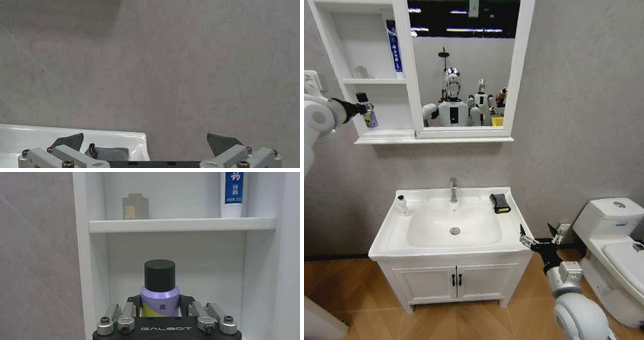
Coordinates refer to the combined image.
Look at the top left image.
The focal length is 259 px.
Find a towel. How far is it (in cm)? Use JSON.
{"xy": [110, 153], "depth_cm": 60.1}
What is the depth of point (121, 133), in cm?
68.6
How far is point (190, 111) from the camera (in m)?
0.715
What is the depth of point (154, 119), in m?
0.707
